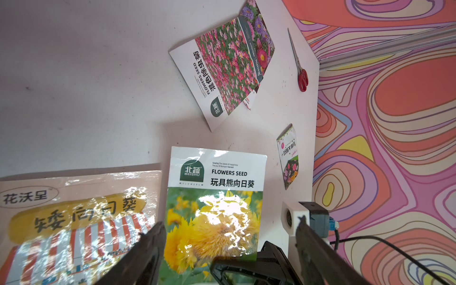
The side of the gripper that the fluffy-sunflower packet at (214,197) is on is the left.
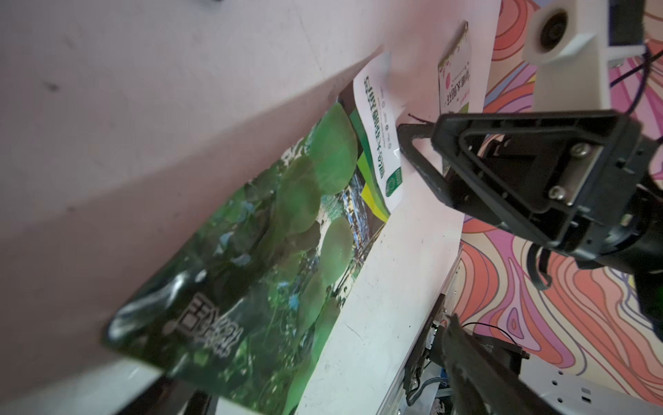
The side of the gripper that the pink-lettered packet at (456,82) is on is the right.
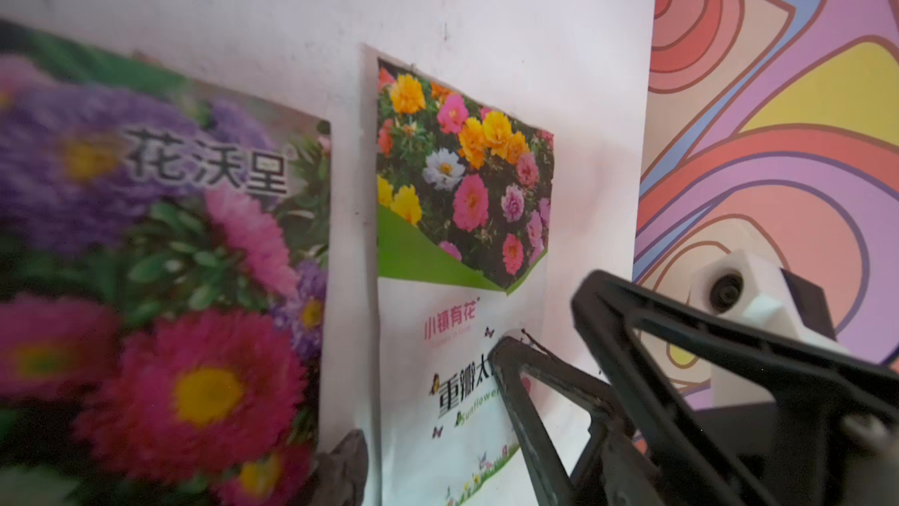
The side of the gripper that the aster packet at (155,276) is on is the left.
